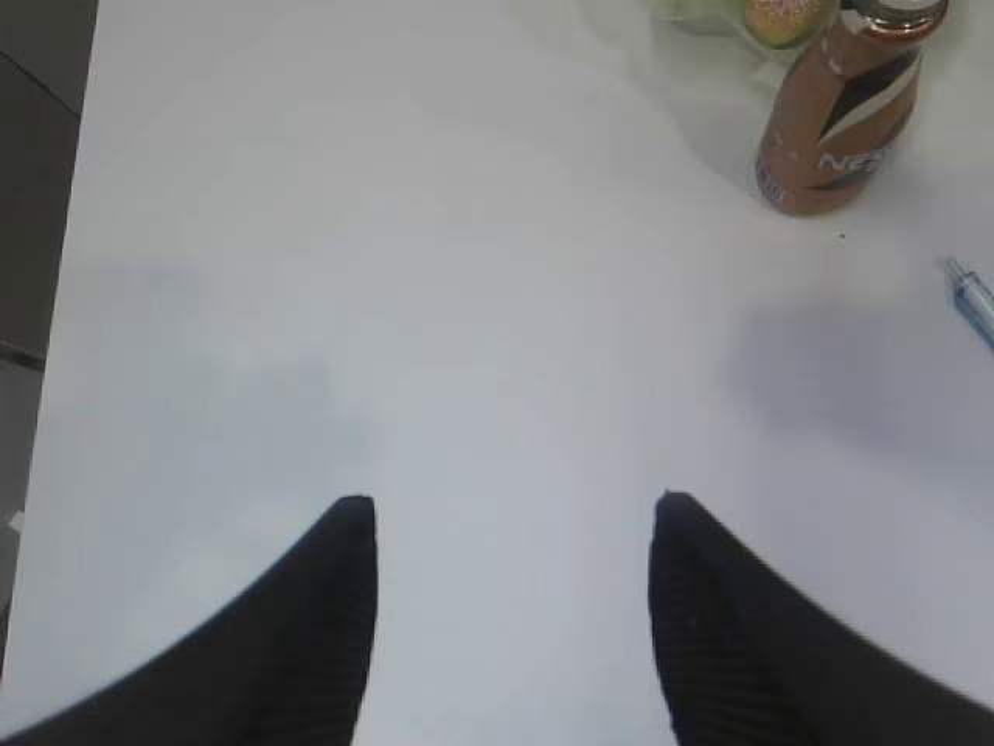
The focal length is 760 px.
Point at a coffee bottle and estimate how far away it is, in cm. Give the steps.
Pixel: (844, 108)
Edge pixels: (785, 78), (907, 120)
Size in pixels = sqrt((907 - 785)**2 + (120 - 78)**2) = 129 px
True size ~ 5.4 cm
Depth = focal length * true size / size in pixels = 760 * 5.4 / 129 = 31.8 cm
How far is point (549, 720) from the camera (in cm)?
35.6
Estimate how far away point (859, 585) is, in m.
0.355
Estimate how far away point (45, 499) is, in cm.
42.3
